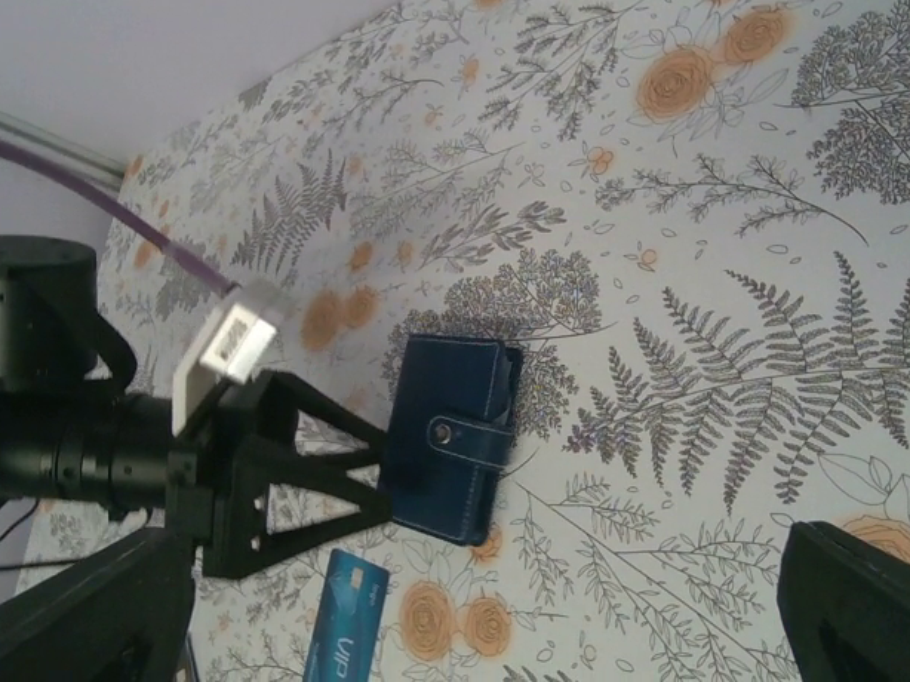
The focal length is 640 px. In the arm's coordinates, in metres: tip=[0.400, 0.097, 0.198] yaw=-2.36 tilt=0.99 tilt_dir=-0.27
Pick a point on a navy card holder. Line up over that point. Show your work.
Navy card holder: at (451, 423)
Spot straight below the gripper: (804, 570)
Gap right in the image ≈ -0.152 m
Gap up in the image ≈ 0.073 m
Image right, in the arm's axes = (cos(yaw), sin(yaw)) = (cos(-2.36), sin(-2.36)) = (-0.710, -0.704)
Image up, in the arm's axes = (-sin(yaw), cos(yaw)) = (0.704, -0.710)
Move = gap right × image right + gap up × image up = -0.152 × (-0.710, -0.704) + 0.073 × (0.704, -0.710) = (0.159, 0.055) m
Target = tip + move = (0.400, 0.097) + (0.159, 0.055) = (0.559, 0.152) m
Distance to move = √(0.159² + 0.055²) = 0.168 m
Already lined up (within 0.02 m)? 0.168 ≥ 0.02, so no
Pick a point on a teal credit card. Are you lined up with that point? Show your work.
Teal credit card: at (356, 586)
Spot straight below the gripper: (804, 570)
Gap right in the image ≈ -0.243 m
Gap up in the image ≈ -0.007 m
Image right, in the arm's axes = (cos(yaw), sin(yaw)) = (cos(-2.36), sin(-2.36)) = (-0.710, -0.704)
Image up, in the arm's axes = (-sin(yaw), cos(yaw)) = (0.704, -0.710)
Move = gap right × image right + gap up × image up = -0.243 × (-0.710, -0.704) + (-0.007) × (0.704, -0.710) = (0.168, 0.176) m
Target = tip + move = (0.400, 0.097) + (0.168, 0.176) = (0.568, 0.273) m
Distance to move = √(0.168² + 0.176²) = 0.243 m
Lined up (within 0.02 m)? 0.243 ≥ 0.02, so no
